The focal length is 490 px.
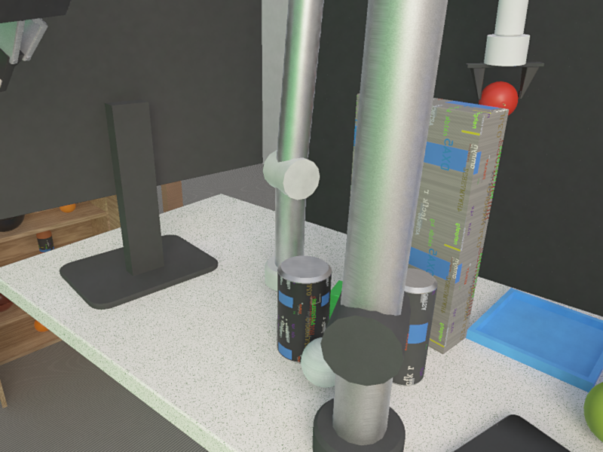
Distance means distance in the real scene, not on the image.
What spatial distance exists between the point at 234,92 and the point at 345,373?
0.577 m

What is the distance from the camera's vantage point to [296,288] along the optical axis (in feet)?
1.876

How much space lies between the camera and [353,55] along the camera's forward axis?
1191mm

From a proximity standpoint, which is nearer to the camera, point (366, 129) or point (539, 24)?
point (366, 129)

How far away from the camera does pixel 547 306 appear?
73.8cm

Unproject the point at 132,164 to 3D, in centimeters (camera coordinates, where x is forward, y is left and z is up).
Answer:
(73.1, 25.1, 9.1)

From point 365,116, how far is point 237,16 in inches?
21.62

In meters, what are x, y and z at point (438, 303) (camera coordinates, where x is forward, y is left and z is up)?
(0.624, -0.174, -0.098)

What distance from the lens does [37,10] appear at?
16.46 inches

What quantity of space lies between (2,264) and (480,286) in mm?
1862

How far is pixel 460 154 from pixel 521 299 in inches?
13.01

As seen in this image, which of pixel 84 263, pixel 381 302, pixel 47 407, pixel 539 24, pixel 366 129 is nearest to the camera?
pixel 366 129

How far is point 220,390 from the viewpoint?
56.9 centimetres

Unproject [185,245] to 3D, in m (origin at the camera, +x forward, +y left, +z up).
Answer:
(0.898, 0.212, -0.036)

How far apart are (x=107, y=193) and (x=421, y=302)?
493 millimetres

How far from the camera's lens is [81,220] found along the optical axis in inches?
77.81

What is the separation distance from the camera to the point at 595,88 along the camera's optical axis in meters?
0.904

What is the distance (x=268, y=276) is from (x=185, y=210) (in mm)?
391

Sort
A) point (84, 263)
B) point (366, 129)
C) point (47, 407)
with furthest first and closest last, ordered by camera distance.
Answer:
point (47, 407) → point (84, 263) → point (366, 129)

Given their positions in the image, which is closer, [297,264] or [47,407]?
[297,264]

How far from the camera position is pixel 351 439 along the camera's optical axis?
45.8cm

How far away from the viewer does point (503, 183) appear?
1.059m
